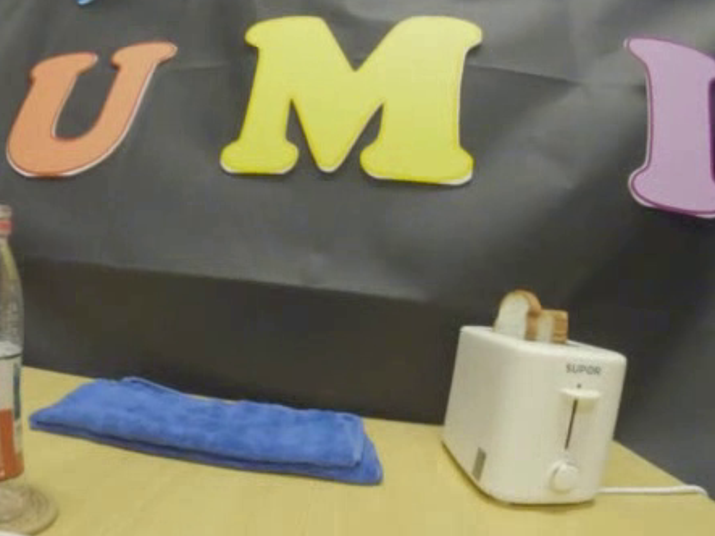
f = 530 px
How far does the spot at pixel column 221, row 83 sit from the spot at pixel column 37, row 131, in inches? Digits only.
15.2
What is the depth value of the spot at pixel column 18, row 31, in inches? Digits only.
35.3
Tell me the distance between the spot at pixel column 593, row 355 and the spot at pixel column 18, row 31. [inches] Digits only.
52.3
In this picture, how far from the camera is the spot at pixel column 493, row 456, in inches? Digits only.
16.3
